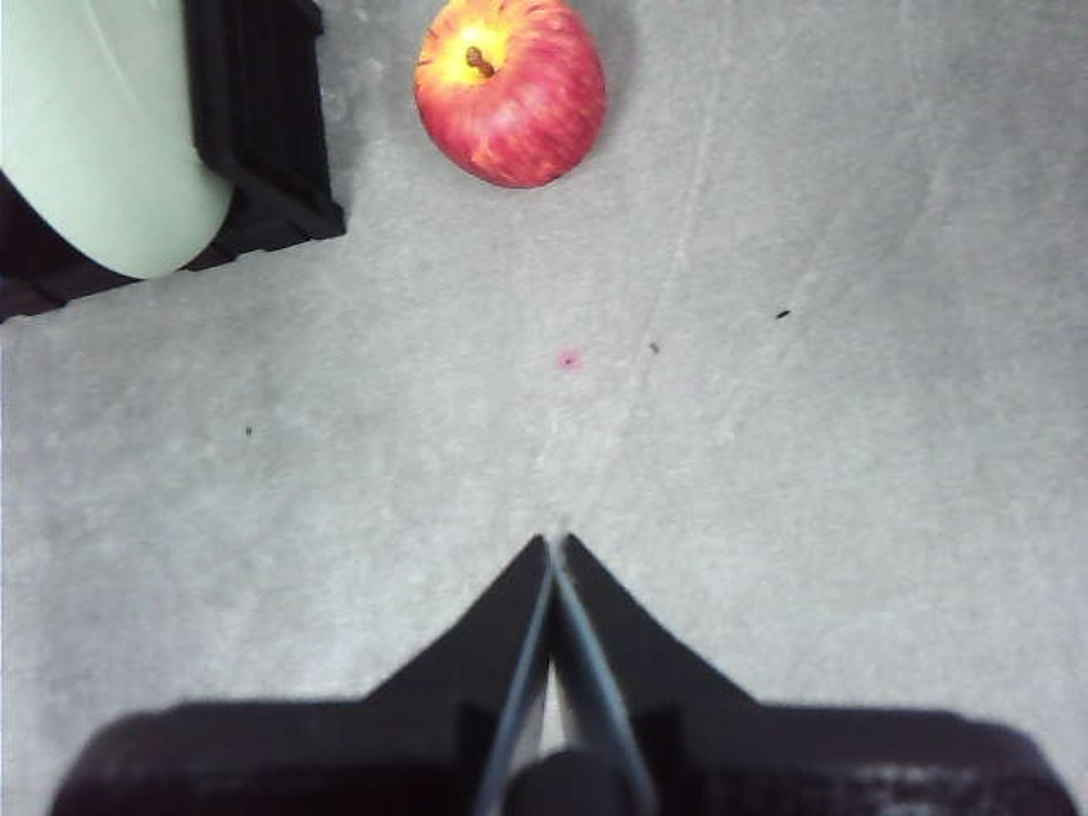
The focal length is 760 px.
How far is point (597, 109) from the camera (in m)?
0.30
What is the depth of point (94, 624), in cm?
37.1
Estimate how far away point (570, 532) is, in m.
0.32
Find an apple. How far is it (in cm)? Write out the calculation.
Location: (507, 68)
Edge pixels: (415, 93), (604, 93)
Size in pixels = 604 - 415 = 189 px
True size ~ 7.2 cm
Distance = focal length * true size / size in pixels = 760 * 7.2 / 189 = 29.0 cm
